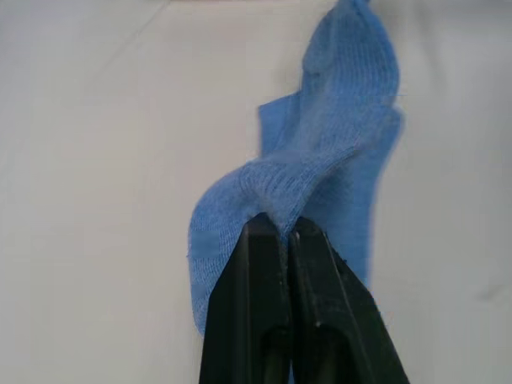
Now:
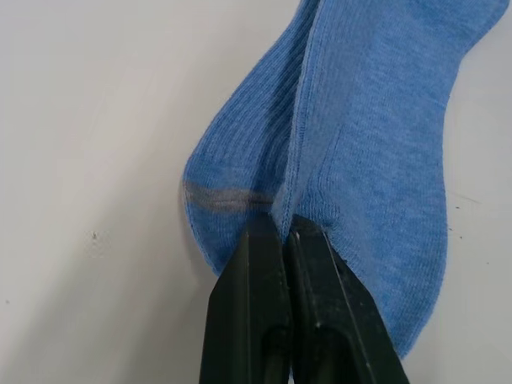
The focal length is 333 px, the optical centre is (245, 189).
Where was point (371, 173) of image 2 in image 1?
hidden
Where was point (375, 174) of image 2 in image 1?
hidden
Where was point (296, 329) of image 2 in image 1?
on the gripper
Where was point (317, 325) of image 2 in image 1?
on the gripper
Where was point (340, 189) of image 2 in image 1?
hidden
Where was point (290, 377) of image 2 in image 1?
on the gripper
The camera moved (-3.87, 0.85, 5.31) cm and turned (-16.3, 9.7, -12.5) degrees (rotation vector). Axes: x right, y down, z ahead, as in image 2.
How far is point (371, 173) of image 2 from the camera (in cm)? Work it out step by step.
In image 1: hidden, so can't triangulate
Depth by eye ~ 11.6 cm
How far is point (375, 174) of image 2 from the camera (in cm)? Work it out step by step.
In image 1: hidden, so can't triangulate
Depth by eye ~ 11.6 cm
